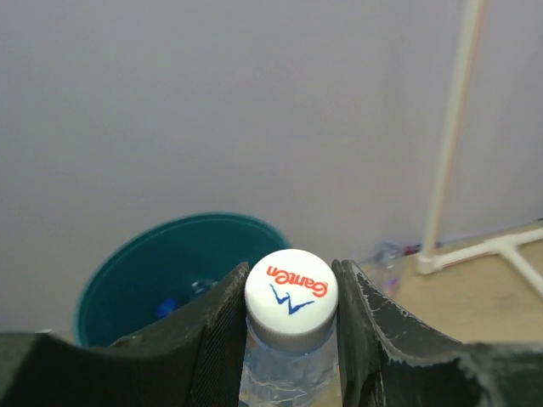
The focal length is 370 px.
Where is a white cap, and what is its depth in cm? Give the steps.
Pixel: (291, 287)
Edges: (283, 349), (297, 250)
Size in pixels = sqrt((297 - 283)^2 + (349 - 250)^2) = 100 px
Actual size: about 3.1 cm
Depth = focal length * actual size / size in pixels = 370 * 3.1 / 100 = 11.5 cm
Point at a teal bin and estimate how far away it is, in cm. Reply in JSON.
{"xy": [187, 251], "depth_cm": 52.8}
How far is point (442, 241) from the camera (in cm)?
84.0
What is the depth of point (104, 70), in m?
0.48
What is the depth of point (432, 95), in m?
0.62
